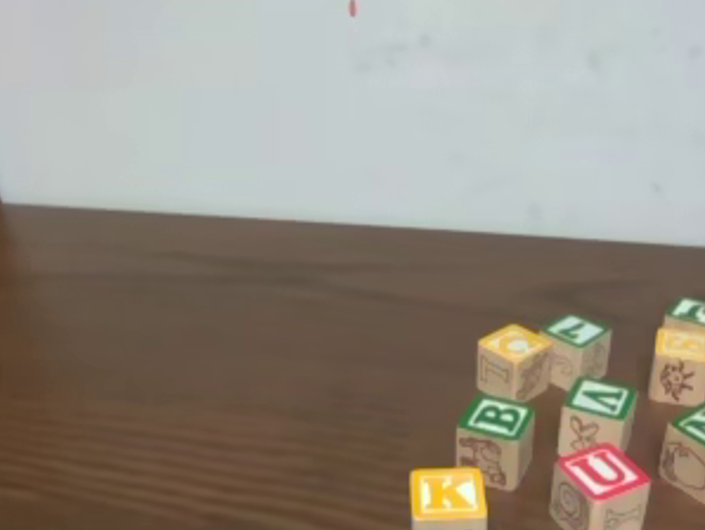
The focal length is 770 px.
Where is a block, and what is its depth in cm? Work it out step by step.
Location: (602, 483)
Endpoints: (551, 515), (646, 477)
Span in the image = sqrt((646 - 551)^2 + (515 - 477)^2) = 102 px
Real span ≈ 4.4 cm
Distance from the camera = focal length * real span / span in the image = 770 * 4.4 / 102 = 33.2 cm
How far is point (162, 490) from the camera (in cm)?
36.4
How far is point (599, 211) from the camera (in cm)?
59.7
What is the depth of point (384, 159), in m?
0.611
